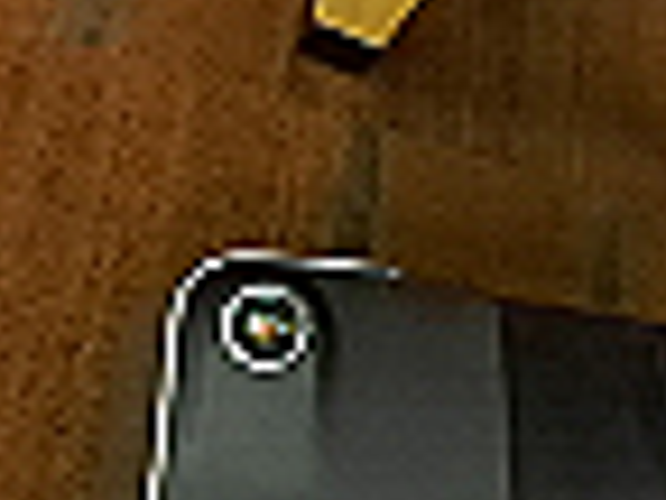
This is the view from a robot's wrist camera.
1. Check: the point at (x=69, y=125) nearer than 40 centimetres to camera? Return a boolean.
false
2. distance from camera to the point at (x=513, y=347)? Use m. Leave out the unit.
0.623
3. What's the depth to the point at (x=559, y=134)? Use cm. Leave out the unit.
103.3
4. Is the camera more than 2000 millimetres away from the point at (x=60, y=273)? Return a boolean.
false
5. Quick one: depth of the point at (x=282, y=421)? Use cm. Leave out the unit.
53.0
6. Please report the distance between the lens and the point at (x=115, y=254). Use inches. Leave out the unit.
32.4
